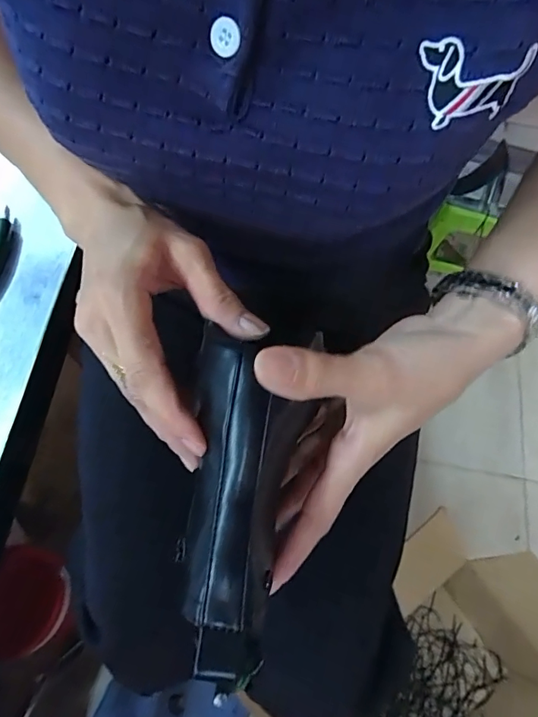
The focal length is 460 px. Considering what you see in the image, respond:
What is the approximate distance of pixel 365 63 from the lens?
0.17 metres

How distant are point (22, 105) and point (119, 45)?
0.15m

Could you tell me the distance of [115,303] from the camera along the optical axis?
0.701 feet

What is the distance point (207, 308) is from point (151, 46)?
0.370 feet

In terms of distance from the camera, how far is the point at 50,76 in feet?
0.61

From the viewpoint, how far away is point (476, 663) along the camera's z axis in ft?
3.34

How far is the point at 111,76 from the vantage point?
18.2 cm

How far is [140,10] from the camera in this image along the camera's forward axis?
170mm

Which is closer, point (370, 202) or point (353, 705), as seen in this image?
point (370, 202)

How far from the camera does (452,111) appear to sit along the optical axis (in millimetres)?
177

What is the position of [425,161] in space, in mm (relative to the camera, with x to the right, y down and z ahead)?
(63, -81, 193)

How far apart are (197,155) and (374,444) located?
16.0cm

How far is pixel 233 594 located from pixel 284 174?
184 mm

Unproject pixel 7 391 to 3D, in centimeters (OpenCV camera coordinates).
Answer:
(-22.8, 2.8, 38.8)

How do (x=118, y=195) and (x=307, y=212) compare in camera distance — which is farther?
(x=118, y=195)

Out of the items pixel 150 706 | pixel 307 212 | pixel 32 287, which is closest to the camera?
pixel 307 212

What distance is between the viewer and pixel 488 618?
3.100 feet

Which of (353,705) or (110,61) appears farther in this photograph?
(353,705)

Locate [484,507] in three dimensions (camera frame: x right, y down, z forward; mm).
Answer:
(537, 373, 1211)

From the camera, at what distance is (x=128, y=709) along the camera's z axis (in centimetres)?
74.6

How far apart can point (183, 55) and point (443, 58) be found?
0.10 m

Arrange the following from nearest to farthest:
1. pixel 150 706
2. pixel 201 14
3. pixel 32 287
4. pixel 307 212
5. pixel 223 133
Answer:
pixel 201 14 → pixel 223 133 → pixel 307 212 → pixel 32 287 → pixel 150 706

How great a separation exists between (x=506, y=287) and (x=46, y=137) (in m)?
0.28
